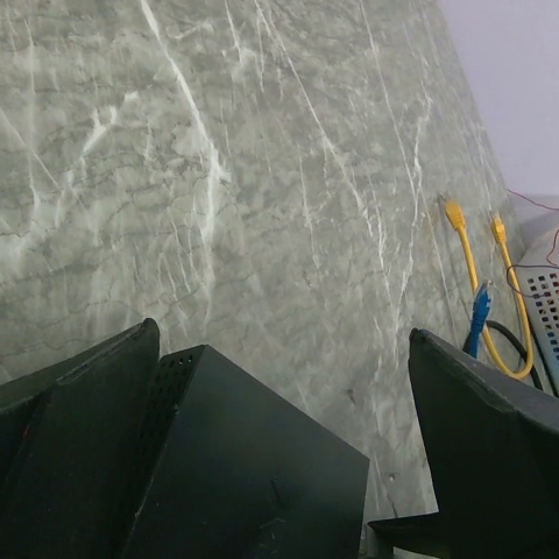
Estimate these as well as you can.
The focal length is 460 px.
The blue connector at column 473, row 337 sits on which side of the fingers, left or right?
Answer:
right
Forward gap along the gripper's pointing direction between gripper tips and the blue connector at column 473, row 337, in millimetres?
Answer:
130
